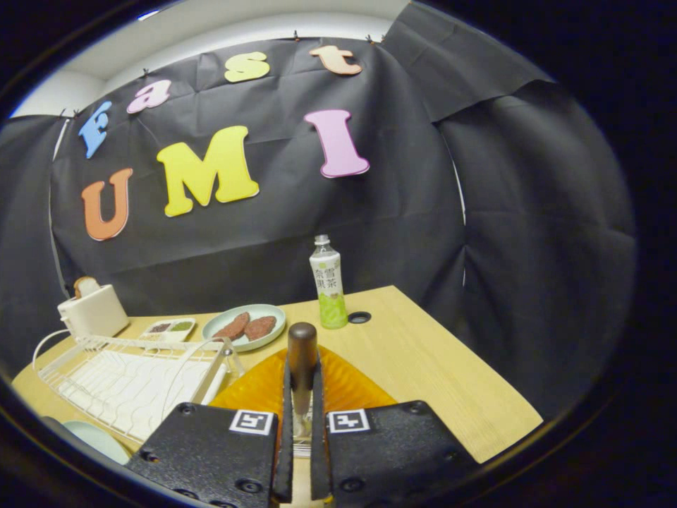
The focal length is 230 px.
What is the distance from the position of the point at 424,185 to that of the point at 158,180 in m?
0.958

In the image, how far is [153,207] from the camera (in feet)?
1.928

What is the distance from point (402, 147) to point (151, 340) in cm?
104.0

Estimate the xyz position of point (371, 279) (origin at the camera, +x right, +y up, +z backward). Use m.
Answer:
(0.120, -0.103, -0.794)

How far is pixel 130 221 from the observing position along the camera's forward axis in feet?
1.858

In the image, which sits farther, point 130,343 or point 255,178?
point 255,178

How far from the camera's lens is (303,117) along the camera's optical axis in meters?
0.651

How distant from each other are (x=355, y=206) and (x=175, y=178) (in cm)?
63.9

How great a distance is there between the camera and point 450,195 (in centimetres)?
74.9

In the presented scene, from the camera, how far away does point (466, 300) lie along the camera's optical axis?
0.816 metres

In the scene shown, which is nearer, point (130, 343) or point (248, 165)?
point (130, 343)

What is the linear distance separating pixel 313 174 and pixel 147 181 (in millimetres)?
614

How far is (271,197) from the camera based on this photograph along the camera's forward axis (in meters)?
0.684

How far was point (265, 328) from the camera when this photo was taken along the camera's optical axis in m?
0.460

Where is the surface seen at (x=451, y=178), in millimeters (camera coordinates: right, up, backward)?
(436, 322, -732)

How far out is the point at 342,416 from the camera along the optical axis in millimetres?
60

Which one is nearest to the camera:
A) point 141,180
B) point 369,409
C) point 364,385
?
point 369,409

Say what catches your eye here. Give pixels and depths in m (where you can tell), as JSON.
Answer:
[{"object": "small sauce tray", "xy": [170, 327], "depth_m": 0.472}, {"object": "white wire dish rack", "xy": [127, 377]}, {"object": "spoon", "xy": [302, 344], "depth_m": 0.098}, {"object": "pale green plate", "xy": [244, 325], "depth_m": 0.481}, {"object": "drink bottle", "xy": [328, 282], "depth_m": 0.443}, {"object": "white toaster", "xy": [92, 310]}]
